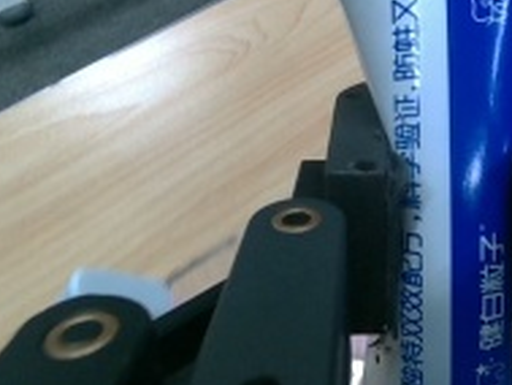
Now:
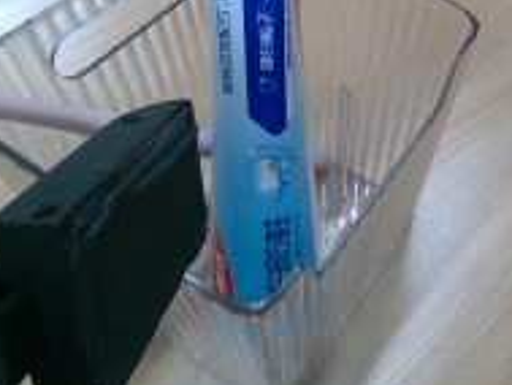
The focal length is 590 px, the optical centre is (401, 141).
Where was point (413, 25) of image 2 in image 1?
out of view
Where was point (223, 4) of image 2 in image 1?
hidden
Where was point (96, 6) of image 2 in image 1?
hidden
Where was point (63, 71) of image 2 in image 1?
hidden
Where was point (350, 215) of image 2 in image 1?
hidden
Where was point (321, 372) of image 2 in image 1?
out of view
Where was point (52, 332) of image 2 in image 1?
on the gripper
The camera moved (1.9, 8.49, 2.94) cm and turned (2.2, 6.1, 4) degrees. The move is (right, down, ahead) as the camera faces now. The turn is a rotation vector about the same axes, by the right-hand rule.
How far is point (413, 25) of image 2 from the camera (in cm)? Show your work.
In image 1: out of view, so can't triangulate
Estimated depth ≈ 18.8 cm
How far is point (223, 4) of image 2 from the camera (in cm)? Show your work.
In image 1: hidden, so can't triangulate
Estimated depth ≈ 15.2 cm
